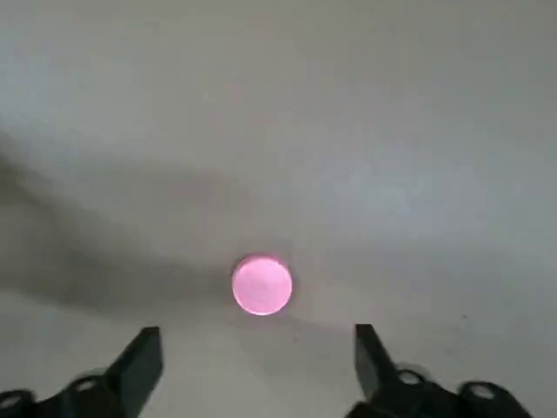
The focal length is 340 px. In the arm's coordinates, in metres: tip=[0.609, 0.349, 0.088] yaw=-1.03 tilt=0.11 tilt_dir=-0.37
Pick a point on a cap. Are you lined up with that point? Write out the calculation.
Cap: at (262, 282)
Going straight down, the gripper lands at: (257, 285)
Error right in the picture ≈ 0.003 m
Error up in the picture ≈ 0.002 m
Picture right, in the arm's axes = (cos(yaw), sin(yaw)) = (cos(-1.03), sin(-1.03)) = (0.515, -0.857)
Picture up, in the arm's axes = (-sin(yaw), cos(yaw)) = (0.857, 0.515)
Move = error right × picture right + error up × picture up = 0.003 × (0.515, -0.857) + 0.002 × (0.857, 0.515) = (0.003, -0.002) m
Target = tip + move = (0.609, 0.349) + (0.003, -0.002) = (0.612, 0.347) m
Length of the move = √(0.003² + (-0.002)²) = 0.004 m
Lined up (within 0.02 m)? 0.004 < 0.02, so yes
